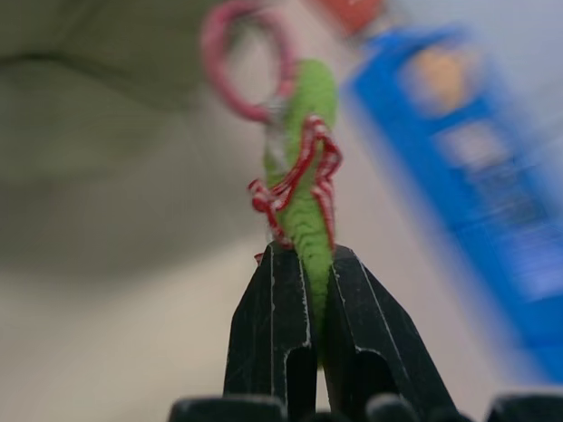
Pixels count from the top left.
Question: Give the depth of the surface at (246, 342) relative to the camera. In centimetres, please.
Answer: 6.1 centimetres

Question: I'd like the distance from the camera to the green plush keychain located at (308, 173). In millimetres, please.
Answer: 83 millimetres

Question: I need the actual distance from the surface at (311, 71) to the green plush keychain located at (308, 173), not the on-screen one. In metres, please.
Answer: 0.031 metres

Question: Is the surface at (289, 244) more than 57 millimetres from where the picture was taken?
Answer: yep

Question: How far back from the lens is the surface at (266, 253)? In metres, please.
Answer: 0.081 metres

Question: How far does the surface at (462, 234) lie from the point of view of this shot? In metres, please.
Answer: 0.323 metres

